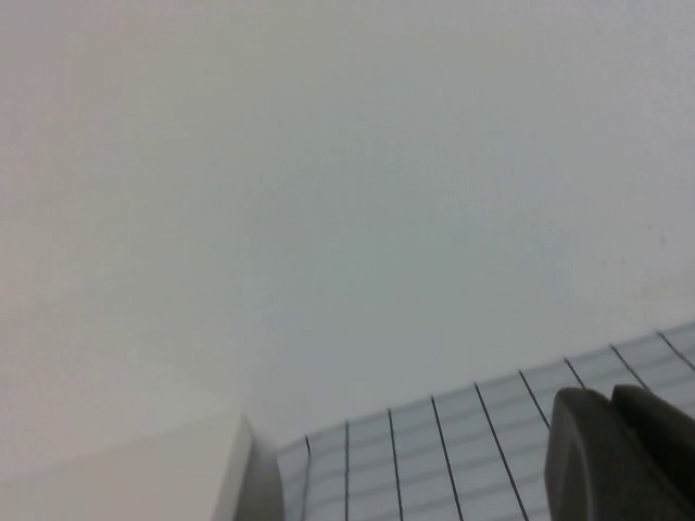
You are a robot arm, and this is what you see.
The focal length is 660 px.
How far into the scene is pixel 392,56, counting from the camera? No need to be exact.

Its depth is about 0.64 m.

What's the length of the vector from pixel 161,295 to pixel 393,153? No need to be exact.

That's roughly 0.30 m.

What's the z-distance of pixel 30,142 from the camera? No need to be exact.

Looks like 0.67 m.

